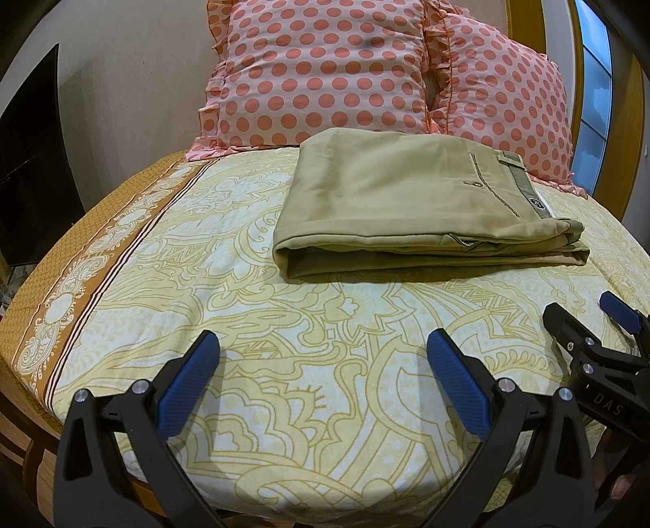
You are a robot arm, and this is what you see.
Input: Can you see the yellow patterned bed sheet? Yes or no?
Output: Yes
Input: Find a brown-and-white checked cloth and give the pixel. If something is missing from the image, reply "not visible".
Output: not visible
